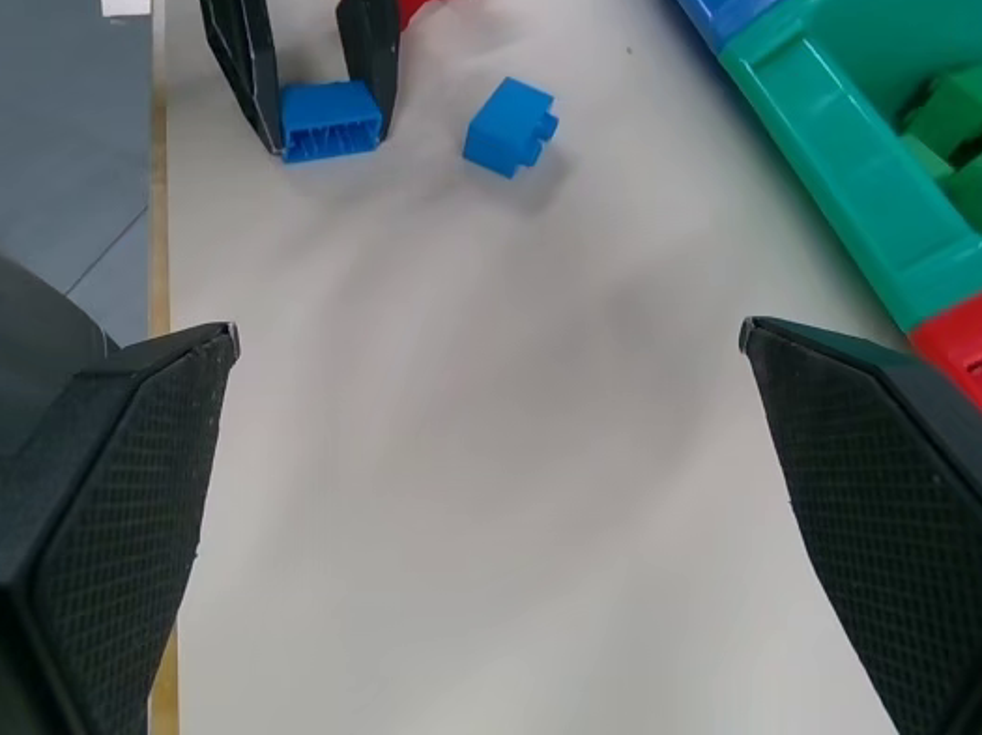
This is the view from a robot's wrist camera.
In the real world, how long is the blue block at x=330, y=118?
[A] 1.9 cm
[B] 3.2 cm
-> [B]
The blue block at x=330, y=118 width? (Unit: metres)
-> 0.023 m
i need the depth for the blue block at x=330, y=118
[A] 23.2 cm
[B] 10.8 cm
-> [A]
